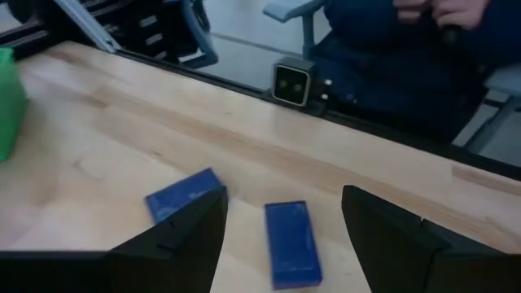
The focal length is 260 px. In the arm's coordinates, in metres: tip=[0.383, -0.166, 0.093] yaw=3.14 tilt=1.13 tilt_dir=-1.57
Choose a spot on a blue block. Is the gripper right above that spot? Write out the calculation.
Blue block: pixel (295, 264)
Going straight down, the gripper lands at: (279, 275)
Offset right in the picture ≈ 0.012 m
Offset up in the picture ≈ 0.007 m
Picture right, in the arm's axes = (cos(yaw), sin(yaw)) = (cos(3.14), sin(3.14)) = (-1.000, 0.002)
Picture up, in the arm's axes = (-sin(yaw), cos(yaw)) = (-0.002, -1.000)
Move = offset right · picture right + offset up · picture up = 0.012 · (-1.000, 0.002) + 0.007 · (-0.002, -1.000) = (-0.012, -0.007) m
New position = tip + move = (0.383, -0.166) + (-0.012, -0.007) = (0.371, -0.173) m
Length of the move = √((-0.012)² + (-0.007)²) = 0.014 m
Lined up (within 0.02 m)? 0.014 < 0.02, so yes
